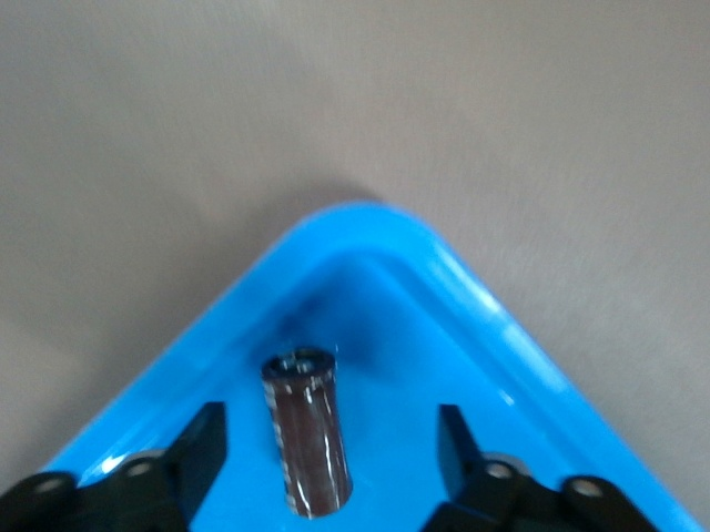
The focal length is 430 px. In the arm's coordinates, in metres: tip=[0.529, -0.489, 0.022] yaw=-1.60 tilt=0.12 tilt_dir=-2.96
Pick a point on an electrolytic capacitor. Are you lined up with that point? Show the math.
Electrolytic capacitor: pixel (305, 432)
Spot straight below the gripper: (331, 433)
Offset right in the picture ≈ -0.010 m
Offset up in the picture ≈ 0.004 m
Picture right, in the arm's axes = (cos(yaw), sin(yaw)) = (cos(-1.60), sin(-1.60)) = (-0.029, -1.000)
Picture up, in the arm's axes = (-sin(yaw), cos(yaw)) = (1.000, -0.029)
Move = offset right · picture right + offset up · picture up = -0.010 · (-0.029, -1.000) + 0.004 · (1.000, -0.029) = (0.004, 0.010) m
Target = tip + move = (0.529, -0.489) + (0.004, 0.010) = (0.533, -0.479) m
Length of the move = √(0.004² + 0.010²) = 0.011 m
Lined up (within 0.02 m)? 0.011 < 0.02, so yes
